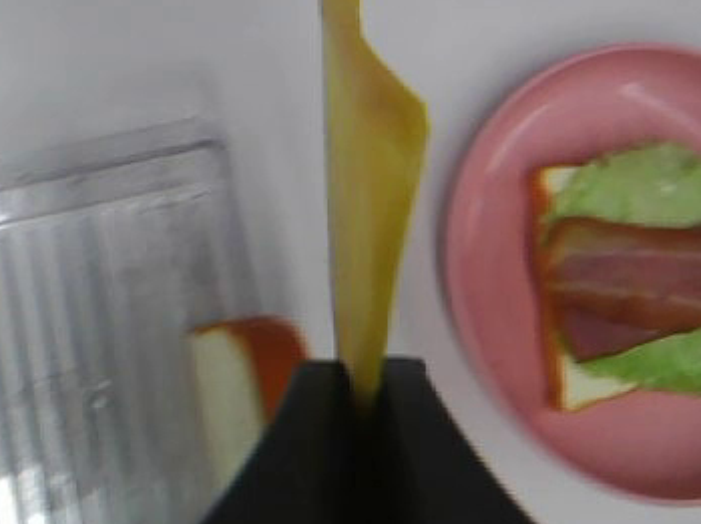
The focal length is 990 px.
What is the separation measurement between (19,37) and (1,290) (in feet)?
0.370

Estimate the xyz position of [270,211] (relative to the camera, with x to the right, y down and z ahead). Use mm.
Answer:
(-37, -23, 452)

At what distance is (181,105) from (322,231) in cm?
8.7

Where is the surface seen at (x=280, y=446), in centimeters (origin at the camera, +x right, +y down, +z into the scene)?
(-0.7, 1.7, 9.6)

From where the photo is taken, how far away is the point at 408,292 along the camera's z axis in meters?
0.461

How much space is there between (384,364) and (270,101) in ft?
1.170

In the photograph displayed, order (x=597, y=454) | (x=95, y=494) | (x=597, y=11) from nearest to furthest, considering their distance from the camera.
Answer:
1. (x=95, y=494)
2. (x=597, y=454)
3. (x=597, y=11)

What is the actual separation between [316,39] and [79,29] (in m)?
0.109

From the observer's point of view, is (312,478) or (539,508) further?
(539,508)

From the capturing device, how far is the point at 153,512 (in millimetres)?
425

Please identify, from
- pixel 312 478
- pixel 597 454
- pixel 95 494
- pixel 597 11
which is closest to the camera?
pixel 312 478

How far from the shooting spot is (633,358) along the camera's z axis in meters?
0.445

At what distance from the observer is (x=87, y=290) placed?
43.1 centimetres

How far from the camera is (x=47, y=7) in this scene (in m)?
0.441

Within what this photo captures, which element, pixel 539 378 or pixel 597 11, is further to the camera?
pixel 597 11

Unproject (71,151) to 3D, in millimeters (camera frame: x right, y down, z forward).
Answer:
(-124, -49, 437)

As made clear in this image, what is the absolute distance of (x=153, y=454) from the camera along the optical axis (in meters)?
0.429

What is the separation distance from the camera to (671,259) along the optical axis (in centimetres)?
45.3

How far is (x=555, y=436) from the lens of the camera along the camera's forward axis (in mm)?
456

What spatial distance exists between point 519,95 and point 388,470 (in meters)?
0.376

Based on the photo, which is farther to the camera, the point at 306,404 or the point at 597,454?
the point at 597,454

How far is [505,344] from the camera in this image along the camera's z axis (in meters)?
0.460
